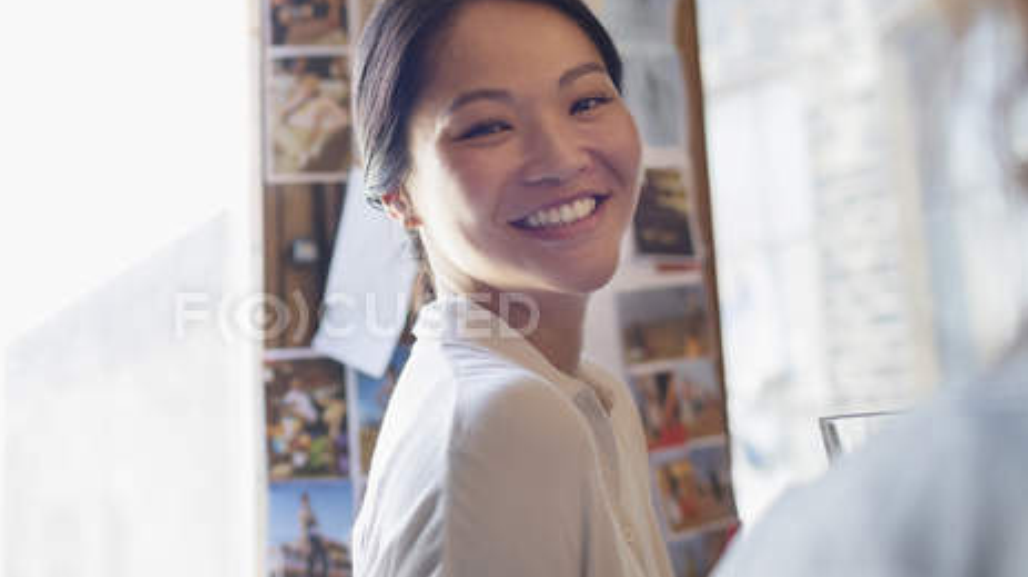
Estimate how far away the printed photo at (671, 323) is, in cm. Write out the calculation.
Edge pixels: (619, 331), (711, 320)
Physical size ≈ 14.8 cm
Size in the image = √((711 - 619)² + (331 - 320)²) = 93 px
Focal length ≈ 1120 px
Depth = focal length × physical size / size in the image = 1120 × 14.8 / 93 = 178.2 cm
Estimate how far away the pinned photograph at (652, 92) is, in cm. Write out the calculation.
Edge pixels: (653, 49), (660, 148)
Physical size ≈ 16.3 cm
Size in the image = √((660 - 653)² + (148 - 49)²) = 99 px
Depth = focal length × physical size / size in the image = 1120 × 16.3 / 99 = 184.4 cm
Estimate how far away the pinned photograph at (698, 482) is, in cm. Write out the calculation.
Edge pixels: (688, 447), (701, 527)
Physical size ≈ 12.8 cm
Size in the image = √((701 - 688)² + (527 - 447)²) = 81 px
Depth = focal length × physical size / size in the image = 1120 × 12.8 / 81 = 177.0 cm
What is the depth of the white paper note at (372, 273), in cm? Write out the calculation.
Edge pixels: (361, 169), (322, 354)
Physical size ≈ 25.9 cm
Size in the image = √((361 - 322)² + (354 - 169)²) = 189 px
Depth = focal length × physical size / size in the image = 1120 × 25.9 / 189 = 153.5 cm
